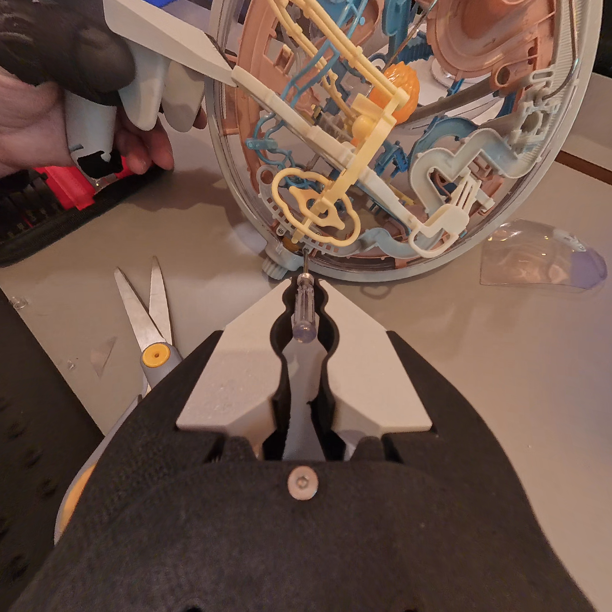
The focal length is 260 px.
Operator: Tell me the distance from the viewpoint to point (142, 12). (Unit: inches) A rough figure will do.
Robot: 5 in
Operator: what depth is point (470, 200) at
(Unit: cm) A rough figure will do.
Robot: 14 cm
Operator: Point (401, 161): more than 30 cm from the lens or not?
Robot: no
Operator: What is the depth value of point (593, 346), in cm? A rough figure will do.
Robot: 18 cm
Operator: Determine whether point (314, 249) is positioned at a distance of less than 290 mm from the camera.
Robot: yes
